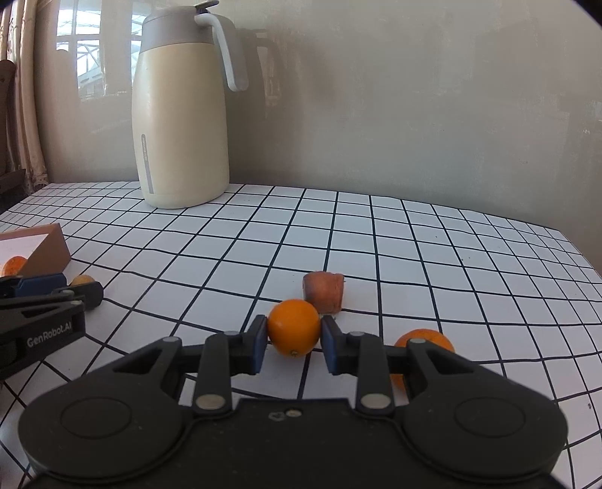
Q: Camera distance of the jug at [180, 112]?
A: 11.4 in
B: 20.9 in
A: A
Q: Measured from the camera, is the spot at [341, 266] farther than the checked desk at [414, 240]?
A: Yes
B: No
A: B
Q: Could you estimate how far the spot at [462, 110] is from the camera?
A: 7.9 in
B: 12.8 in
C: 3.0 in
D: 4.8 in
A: B
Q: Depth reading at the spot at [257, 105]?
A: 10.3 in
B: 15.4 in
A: B
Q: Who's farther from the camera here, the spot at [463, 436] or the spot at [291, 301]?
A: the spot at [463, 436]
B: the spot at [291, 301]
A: B
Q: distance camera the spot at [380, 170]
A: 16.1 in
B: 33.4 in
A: A
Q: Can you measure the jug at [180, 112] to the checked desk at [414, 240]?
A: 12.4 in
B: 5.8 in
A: A
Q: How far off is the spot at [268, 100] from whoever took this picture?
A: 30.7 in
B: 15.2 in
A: B
